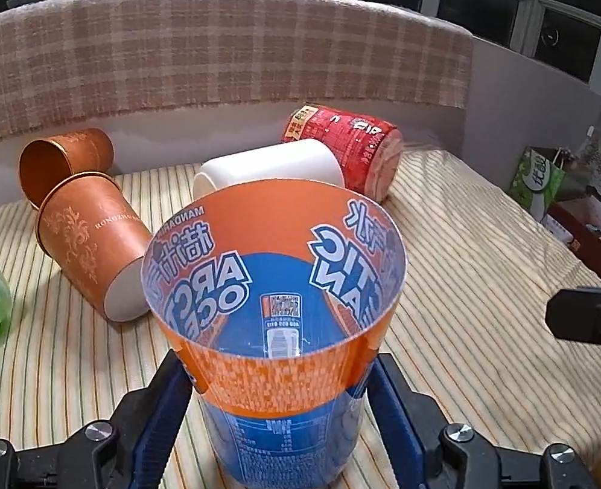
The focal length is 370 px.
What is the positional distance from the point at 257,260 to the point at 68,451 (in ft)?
0.275

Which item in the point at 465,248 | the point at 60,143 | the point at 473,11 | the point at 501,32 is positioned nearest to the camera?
the point at 60,143

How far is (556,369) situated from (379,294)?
8.50 inches

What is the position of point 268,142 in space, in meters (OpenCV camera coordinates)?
(-0.037, -0.123, 0.434)

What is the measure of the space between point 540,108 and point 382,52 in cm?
46.4

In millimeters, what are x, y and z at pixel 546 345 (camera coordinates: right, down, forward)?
(191, 74, 233)

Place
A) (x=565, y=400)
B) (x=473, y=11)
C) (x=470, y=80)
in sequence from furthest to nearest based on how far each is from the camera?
(x=473, y=11) > (x=470, y=80) > (x=565, y=400)

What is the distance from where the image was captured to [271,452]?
0.102 metres

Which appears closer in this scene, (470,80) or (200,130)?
(200,130)

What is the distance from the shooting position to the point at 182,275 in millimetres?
107

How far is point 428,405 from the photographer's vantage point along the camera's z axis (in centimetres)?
8.7

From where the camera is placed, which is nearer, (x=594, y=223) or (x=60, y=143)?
(x=60, y=143)

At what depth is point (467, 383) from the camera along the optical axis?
206 millimetres

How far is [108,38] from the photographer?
280 mm

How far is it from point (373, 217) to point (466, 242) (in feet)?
0.845

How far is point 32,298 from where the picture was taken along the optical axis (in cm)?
20.8

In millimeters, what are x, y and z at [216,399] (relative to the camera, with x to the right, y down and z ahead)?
(-22, 40, 89)

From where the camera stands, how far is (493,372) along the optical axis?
21.5 centimetres

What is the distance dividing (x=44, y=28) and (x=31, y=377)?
301 mm

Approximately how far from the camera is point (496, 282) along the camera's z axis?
286mm

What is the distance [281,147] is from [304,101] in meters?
0.183

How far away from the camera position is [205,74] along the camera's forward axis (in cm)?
34.9
